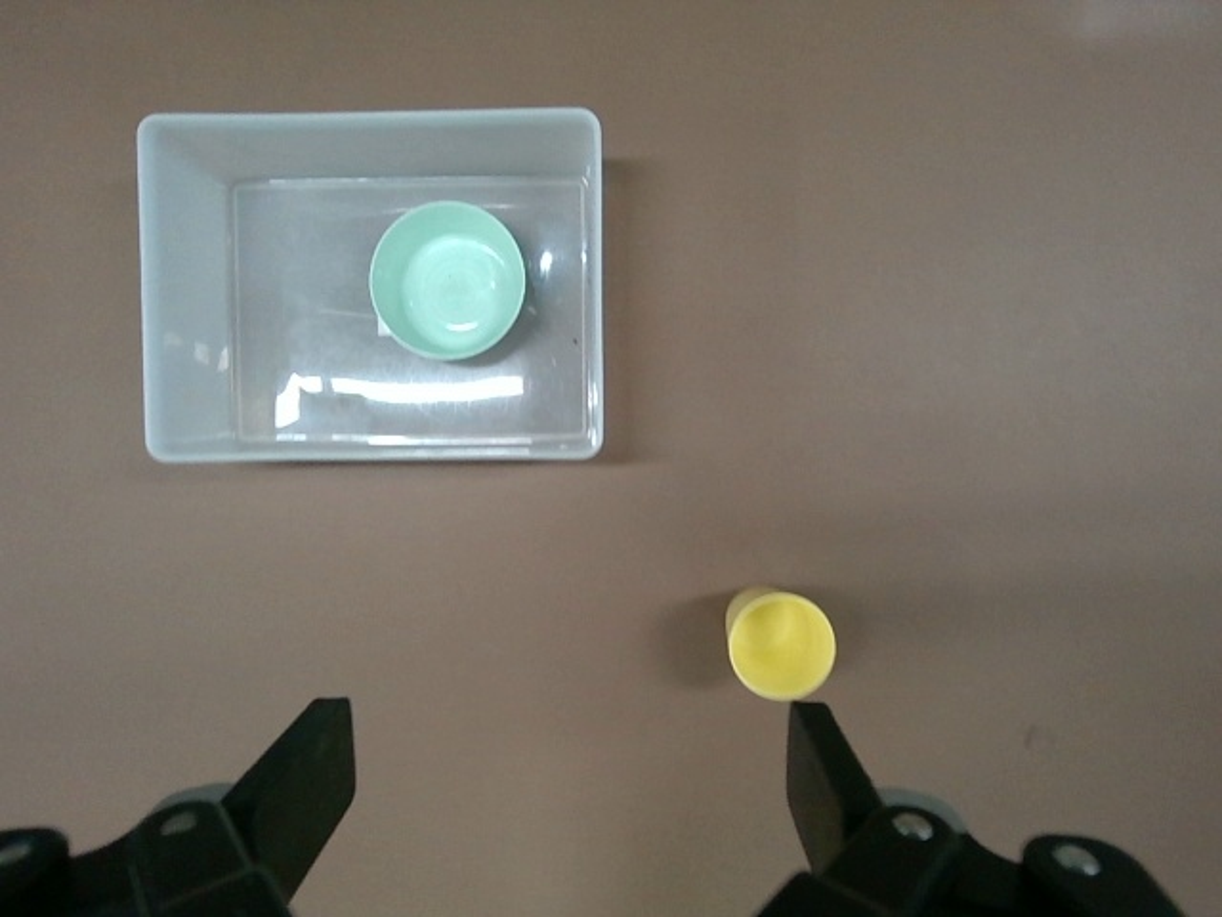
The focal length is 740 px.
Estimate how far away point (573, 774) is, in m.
0.621
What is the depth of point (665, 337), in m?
0.610
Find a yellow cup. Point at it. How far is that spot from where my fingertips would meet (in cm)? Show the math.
Where the fingertips would meet: at (570, 746), depth ≈ 16.4 cm
Yellow cup: at (778, 635), depth ≈ 57.4 cm
Forward = object depth − fingertip depth = 57.4 − 16.4 = 41.0 cm
Right of the fingertips ≈ 13.5 cm
Down from the fingertips ≈ 6.8 cm
Straight-line distance = √(forward² + right² + down²) = √(41.0² + 13.5² + 6.8²) = 43.7 cm
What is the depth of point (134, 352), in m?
0.608
